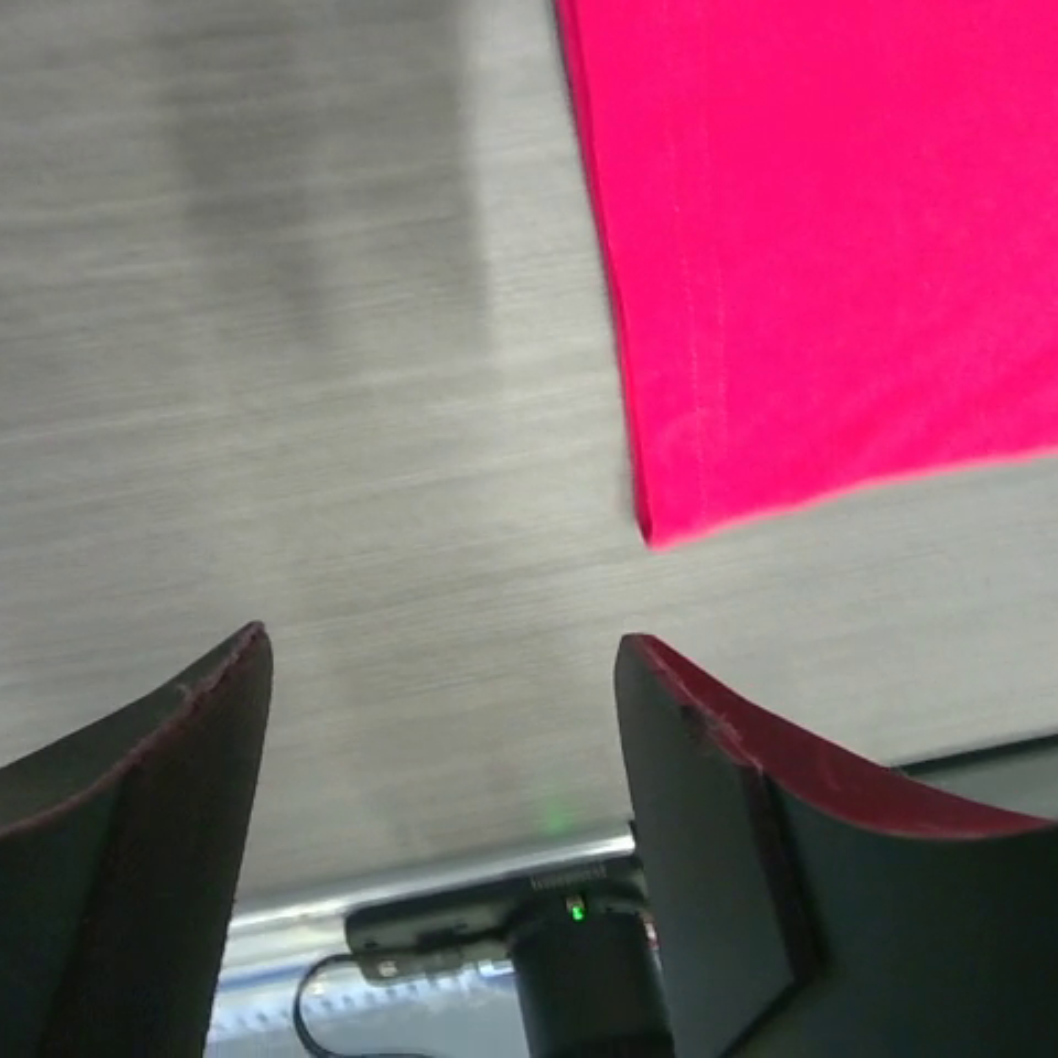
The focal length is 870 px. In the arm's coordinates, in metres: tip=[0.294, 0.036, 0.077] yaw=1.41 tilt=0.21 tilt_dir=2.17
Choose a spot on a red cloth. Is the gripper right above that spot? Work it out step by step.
Red cloth: at (887, 219)
Spot straight below the gripper: (406, 419)
Error right in the image ≈ 0.103 m
Error up in the image ≈ 0.042 m
Image right, in the arm's axes = (cos(yaw), sin(yaw)) = (cos(1.41), sin(1.41)) = (0.160, 0.987)
Image up, in the arm's axes = (-sin(yaw), cos(yaw)) = (-0.987, 0.160)
Move = error right × image right + error up × image up = 0.103 × (0.160, 0.987) + 0.042 × (-0.987, 0.160) = (-0.025, 0.108) m
Goal = tip + move = (0.294, 0.036) + (-0.025, 0.108) = (0.269, 0.144) m
Length of the move = √((-0.025)² + 0.108²) = 0.111 m
Lined up (within 0.02 m)? 0.111 ≥ 0.02, so no
